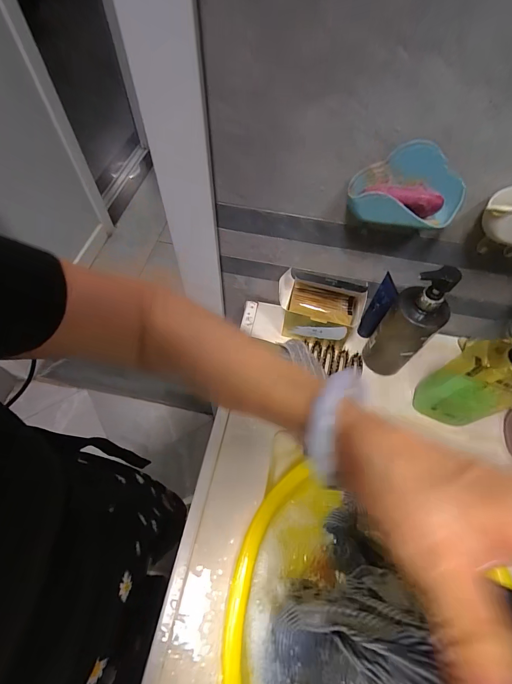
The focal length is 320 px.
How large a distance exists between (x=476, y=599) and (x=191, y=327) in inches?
7.99

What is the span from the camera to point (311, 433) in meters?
0.186

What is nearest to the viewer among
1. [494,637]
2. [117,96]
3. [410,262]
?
[494,637]

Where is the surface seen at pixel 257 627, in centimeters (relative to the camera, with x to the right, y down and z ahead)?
(0.1, 35.9, 40.3)

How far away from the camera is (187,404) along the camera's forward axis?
1270mm

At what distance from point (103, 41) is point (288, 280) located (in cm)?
35.3

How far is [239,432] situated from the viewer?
48.8 centimetres

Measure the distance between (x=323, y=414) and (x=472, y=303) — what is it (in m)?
0.444

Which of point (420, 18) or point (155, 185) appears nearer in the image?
point (420, 18)

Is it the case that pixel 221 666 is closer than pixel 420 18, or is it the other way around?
pixel 420 18

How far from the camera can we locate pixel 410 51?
267mm

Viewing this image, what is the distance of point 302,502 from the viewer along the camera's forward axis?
488mm

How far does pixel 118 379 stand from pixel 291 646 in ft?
3.604

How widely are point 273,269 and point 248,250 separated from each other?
0.173ft

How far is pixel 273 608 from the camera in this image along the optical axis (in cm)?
42.1

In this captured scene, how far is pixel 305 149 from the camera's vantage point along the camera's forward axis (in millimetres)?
394

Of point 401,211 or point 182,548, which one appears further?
point 182,548

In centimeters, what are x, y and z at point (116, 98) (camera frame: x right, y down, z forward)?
(-16.9, -29.4, 38.6)

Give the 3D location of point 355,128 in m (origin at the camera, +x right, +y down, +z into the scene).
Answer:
(0.114, -0.243, 0.364)

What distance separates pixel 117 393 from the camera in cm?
128.3

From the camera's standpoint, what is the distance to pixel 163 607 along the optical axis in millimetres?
371

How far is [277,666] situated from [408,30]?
2.176ft

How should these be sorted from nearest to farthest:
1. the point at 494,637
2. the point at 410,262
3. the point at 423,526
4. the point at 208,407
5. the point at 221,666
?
1. the point at 494,637
2. the point at 423,526
3. the point at 221,666
4. the point at 410,262
5. the point at 208,407
